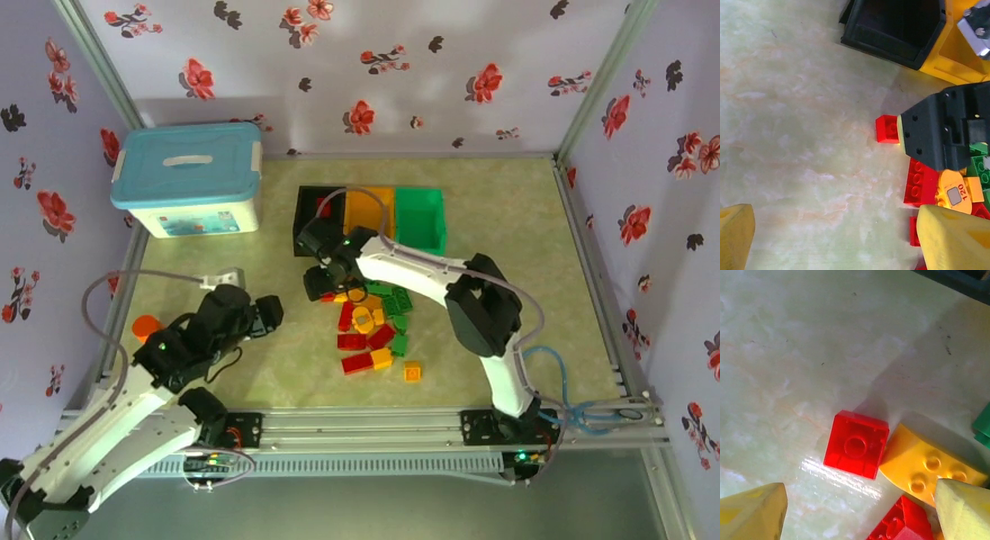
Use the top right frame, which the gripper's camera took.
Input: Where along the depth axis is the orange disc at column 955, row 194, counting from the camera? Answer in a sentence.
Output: That's 27.7 centimeters.
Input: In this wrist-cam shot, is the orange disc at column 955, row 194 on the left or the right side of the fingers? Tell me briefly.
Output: Right, I think.
